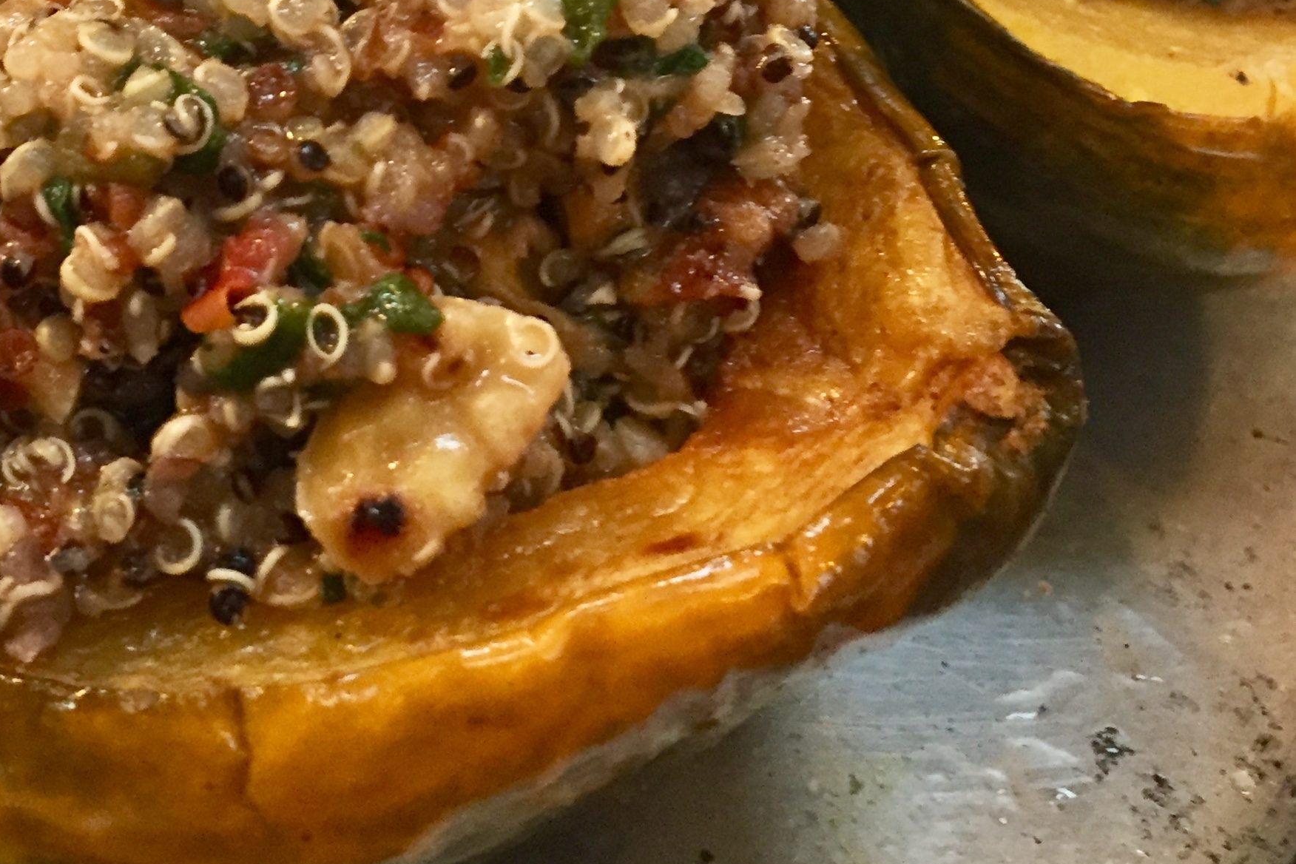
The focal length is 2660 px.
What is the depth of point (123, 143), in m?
0.187
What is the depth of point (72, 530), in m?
0.186
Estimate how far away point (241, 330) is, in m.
0.183
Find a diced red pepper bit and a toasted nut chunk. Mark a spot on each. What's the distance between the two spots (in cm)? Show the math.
Diced red pepper bit: at (244, 270), depth ~ 18.6 cm
Toasted nut chunk: at (430, 439), depth ~ 18.4 cm
Offset across the image ~ 1.7 cm
Depth offset = 18.6 - 18.4 = 0.2 cm
Straight-line distance = sqrt(offset across the image**2 + depth offset**2) = sqrt(1.7**2 + 0.2**2) = 1.7 cm
